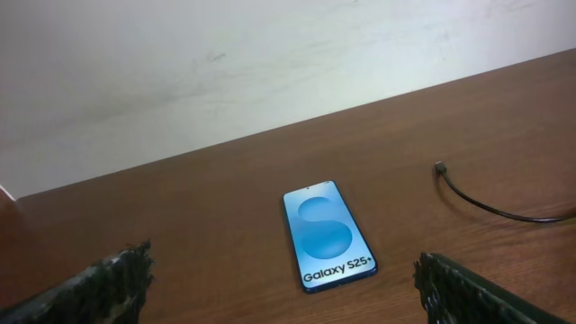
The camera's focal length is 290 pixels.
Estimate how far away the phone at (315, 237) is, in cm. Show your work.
Real size ≈ 7.3 cm
Edge pixels: (293, 245), (356, 225)
Size in the image = √((356 - 293)² + (245 - 225)²) = 66 px
Distance = focal length × real size / size in the image = 290 × 7.3 / 66 = 32.1 cm
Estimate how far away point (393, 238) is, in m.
0.309
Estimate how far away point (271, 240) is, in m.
0.349
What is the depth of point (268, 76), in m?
0.579
